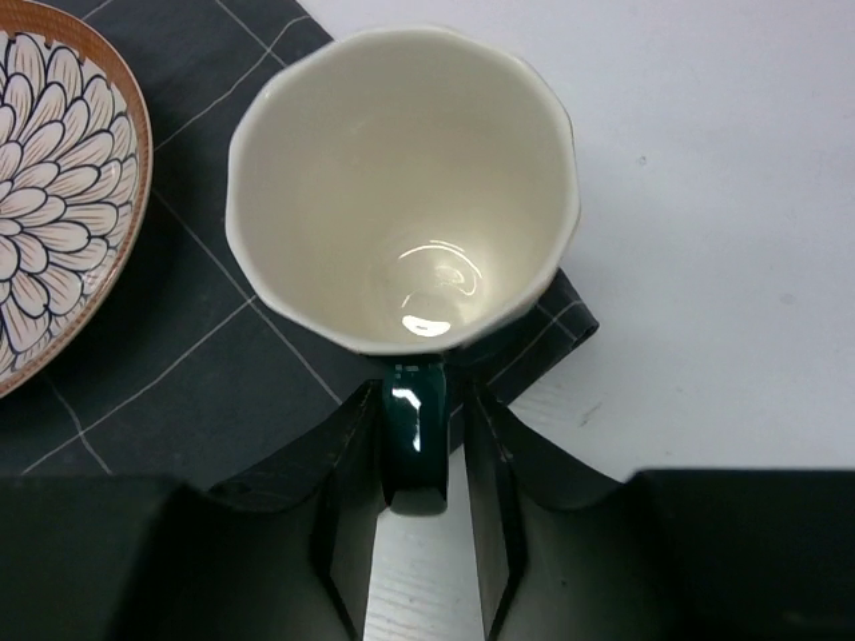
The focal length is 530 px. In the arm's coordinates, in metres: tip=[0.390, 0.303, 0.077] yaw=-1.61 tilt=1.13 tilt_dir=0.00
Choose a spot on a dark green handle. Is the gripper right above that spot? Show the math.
Dark green handle: at (414, 428)
Spot straight below the gripper: (423, 392)
Error right in the picture ≈ 0.001 m
Error up in the picture ≈ -0.011 m
Picture right, in the arm's axes = (cos(yaw), sin(yaw)) = (cos(-1.61), sin(-1.61)) = (-0.039, -0.999)
Picture up, in the arm's axes = (-sin(yaw), cos(yaw)) = (0.999, -0.039)
Move = error right × picture right + error up × picture up = 0.001 × (-0.039, -0.999) + (-0.011) × (0.999, -0.039) = (-0.011, -0.001) m
Goal = tip + move = (0.390, 0.303) + (-0.011, -0.001) = (0.379, 0.302) m
Distance to move = √((-0.011)² + (-0.001)²) = 0.011 m
Lined up (within 0.02 m)? 0.011 < 0.02, so yes
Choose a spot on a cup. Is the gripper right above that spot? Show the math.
Cup: at (400, 174)
Spot straight below the gripper: (423, 392)
Error right in the picture ≈ -0.004 m
Error up in the picture ≈ 0.060 m
Picture right, in the arm's axes = (cos(yaw), sin(yaw)) = (cos(-1.61), sin(-1.61)) = (-0.039, -0.999)
Picture up, in the arm's axes = (-sin(yaw), cos(yaw)) = (0.999, -0.039)
Move = error right × picture right + error up × picture up = -0.004 × (-0.039, -0.999) + 0.060 × (0.999, -0.039) = (0.060, 0.002) m
Goal = tip + move = (0.390, 0.303) + (0.060, 0.002) = (0.450, 0.305) m
Distance to move = √(0.060² + 0.002²) = 0.060 m
Lined up (within 0.02 m)? 0.060 ≥ 0.02, so no
